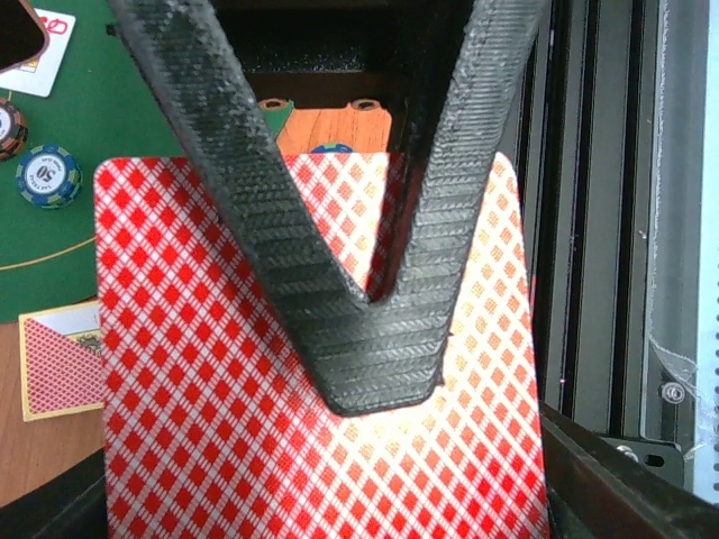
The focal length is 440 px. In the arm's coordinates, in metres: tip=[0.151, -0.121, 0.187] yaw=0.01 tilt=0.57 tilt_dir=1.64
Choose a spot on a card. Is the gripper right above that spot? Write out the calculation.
Card: at (61, 364)
Where the gripper would land: (358, 430)
Gap right in the picture ≈ -0.184 m
Gap up in the picture ≈ 0.002 m
Picture right, in the arm's axes = (cos(yaw), sin(yaw)) = (cos(0.01), sin(0.01)) = (1.000, 0.010)
Picture up, in the arm's axes = (-sin(yaw), cos(yaw)) = (-0.010, 1.000)
Move = gap right × picture right + gap up × picture up = -0.184 × (1.000, 0.010) + 0.002 × (-0.010, 1.000) = (-0.184, 0.000) m
New position = tip + move = (0.151, -0.121) + (-0.184, 0.000) = (-0.033, -0.121) m
Length of the move = √((-0.184)² + 0.000²) = 0.184 m
Lined up (within 0.02 m)? 0.184 ≥ 0.02, so no
